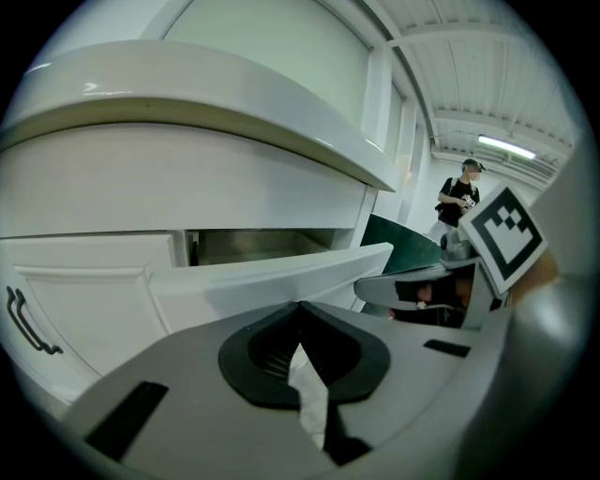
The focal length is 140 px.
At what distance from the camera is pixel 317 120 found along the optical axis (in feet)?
0.332

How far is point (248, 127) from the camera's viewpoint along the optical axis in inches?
3.54

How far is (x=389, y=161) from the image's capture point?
7.74 inches

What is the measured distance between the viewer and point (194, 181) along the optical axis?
0.098m

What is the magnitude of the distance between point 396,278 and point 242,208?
0.164 metres

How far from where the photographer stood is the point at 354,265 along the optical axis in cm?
14.6

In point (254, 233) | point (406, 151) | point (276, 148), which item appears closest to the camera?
point (276, 148)

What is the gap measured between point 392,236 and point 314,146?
0.383 meters

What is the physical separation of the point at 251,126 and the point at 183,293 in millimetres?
127

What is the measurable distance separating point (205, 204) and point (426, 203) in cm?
388.9

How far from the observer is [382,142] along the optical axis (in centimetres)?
98.8

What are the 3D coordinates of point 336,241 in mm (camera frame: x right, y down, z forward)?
(84, 8, 309)

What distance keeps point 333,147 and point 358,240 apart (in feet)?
0.728

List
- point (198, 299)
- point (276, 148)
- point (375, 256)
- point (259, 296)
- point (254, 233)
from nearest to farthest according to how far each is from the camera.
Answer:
1. point (198, 299)
2. point (259, 296)
3. point (276, 148)
4. point (375, 256)
5. point (254, 233)

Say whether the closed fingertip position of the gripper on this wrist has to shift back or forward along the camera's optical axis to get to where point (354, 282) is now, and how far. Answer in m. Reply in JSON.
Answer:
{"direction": "forward", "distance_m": 0.047}

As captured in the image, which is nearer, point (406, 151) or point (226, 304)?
point (226, 304)

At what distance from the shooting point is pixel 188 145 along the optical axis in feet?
0.275

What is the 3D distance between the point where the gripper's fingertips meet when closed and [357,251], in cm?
8.1

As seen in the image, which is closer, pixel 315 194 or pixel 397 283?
pixel 397 283

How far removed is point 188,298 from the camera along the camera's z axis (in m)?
0.073

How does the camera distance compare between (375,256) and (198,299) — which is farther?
(375,256)

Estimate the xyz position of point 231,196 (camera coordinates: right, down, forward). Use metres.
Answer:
(-0.063, -0.039, 0.122)

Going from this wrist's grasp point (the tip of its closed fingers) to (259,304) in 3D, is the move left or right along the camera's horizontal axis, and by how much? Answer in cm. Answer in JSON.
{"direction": "left", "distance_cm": 3.8}

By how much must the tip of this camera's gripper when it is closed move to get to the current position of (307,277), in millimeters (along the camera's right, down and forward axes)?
(-1, -20, 6)

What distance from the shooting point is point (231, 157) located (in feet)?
0.354

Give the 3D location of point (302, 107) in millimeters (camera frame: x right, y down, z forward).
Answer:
(3, -105, 89)

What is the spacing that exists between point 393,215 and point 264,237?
1.951 m
